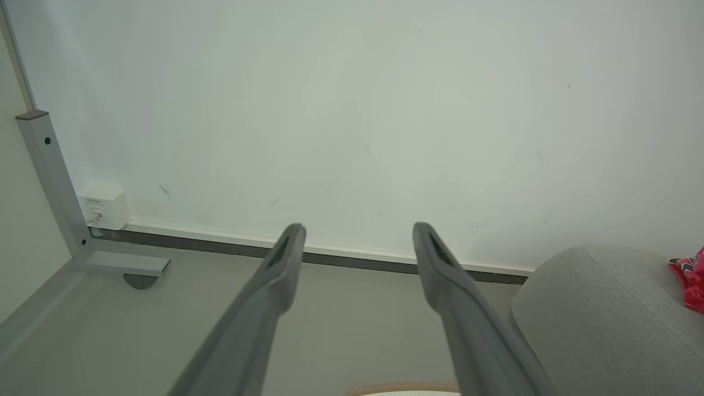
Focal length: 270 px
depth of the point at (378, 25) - 50.0cm
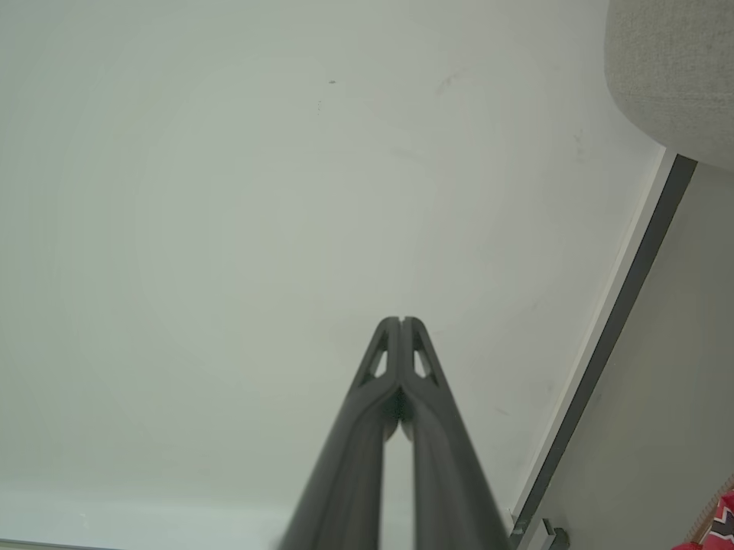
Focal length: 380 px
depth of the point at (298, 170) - 60.8cm
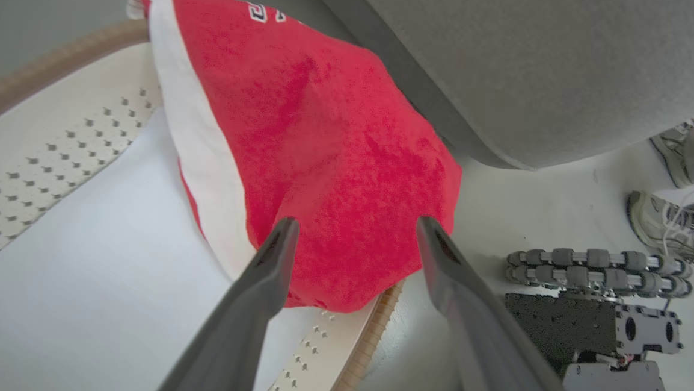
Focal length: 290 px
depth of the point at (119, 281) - 21.6cm
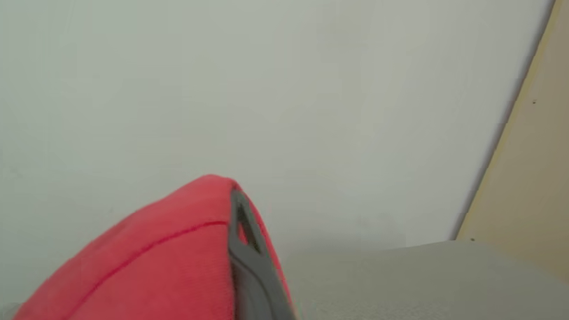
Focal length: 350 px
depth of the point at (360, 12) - 72.7cm
